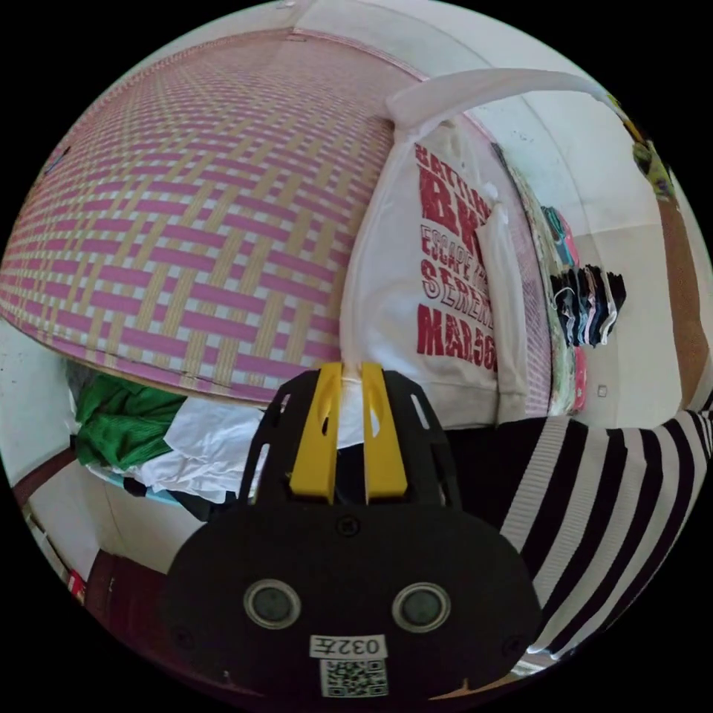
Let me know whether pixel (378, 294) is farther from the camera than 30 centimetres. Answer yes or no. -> no
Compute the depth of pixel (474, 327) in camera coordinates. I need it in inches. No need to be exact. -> approximately 11 inches
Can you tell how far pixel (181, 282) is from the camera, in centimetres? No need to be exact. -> approximately 12 centimetres
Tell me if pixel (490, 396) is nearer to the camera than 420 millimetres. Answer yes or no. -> yes
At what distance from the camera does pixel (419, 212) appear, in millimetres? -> approximately 232 millimetres
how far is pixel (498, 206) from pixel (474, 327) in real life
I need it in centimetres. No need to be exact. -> approximately 43 centimetres
